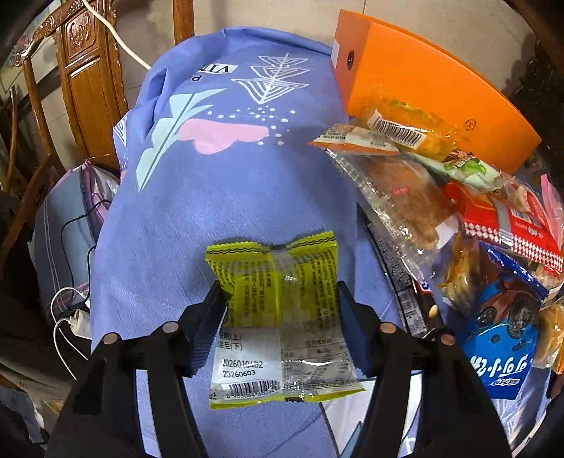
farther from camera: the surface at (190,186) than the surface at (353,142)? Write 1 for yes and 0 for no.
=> 1
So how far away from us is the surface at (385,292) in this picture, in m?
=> about 0.124 metres
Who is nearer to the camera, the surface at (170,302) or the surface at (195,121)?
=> the surface at (170,302)
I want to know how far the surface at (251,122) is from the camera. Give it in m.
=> about 0.194 metres
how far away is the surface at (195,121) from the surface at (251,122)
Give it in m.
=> about 0.059 metres
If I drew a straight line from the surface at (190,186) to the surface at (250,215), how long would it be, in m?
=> about 0.055 metres
